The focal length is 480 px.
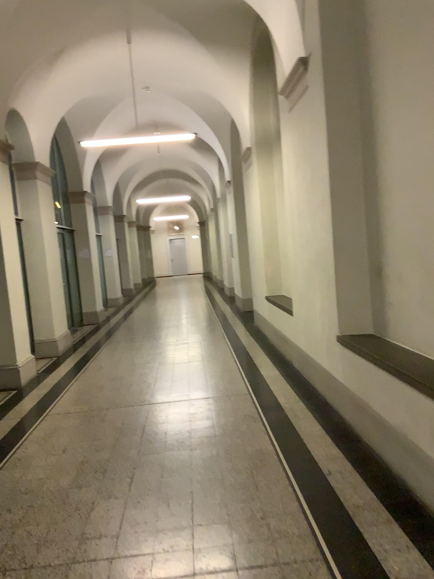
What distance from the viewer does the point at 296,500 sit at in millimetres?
2777

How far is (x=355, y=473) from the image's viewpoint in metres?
3.03

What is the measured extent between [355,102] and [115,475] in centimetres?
324

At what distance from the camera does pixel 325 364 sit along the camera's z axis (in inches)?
172

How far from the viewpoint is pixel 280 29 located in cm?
432

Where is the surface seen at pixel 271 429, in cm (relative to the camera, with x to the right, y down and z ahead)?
(44, 117, 385)

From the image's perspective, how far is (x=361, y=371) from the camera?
348 cm

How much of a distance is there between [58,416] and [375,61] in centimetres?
403

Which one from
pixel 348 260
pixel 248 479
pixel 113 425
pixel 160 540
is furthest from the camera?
pixel 113 425

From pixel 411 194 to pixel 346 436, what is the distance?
1.83 meters

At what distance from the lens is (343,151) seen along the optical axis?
3.77 metres

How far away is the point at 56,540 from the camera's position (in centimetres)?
257

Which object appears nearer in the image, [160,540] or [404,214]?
[160,540]

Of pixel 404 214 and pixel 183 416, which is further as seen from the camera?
pixel 183 416

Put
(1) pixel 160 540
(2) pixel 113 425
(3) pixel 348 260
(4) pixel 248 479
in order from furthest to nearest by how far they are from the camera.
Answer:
(2) pixel 113 425
(3) pixel 348 260
(4) pixel 248 479
(1) pixel 160 540

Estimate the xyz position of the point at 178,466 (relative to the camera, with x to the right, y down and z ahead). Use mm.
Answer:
(-259, 1262, 3328)

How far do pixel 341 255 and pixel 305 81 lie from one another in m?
1.59

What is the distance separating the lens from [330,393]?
4.35 m

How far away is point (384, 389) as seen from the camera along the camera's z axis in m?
3.06

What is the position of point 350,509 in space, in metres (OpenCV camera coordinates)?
(0.73, 1.23, 2.62)

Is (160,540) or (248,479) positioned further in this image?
(248,479)

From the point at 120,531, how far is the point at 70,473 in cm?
91

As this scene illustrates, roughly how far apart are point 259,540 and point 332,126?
9.64 feet
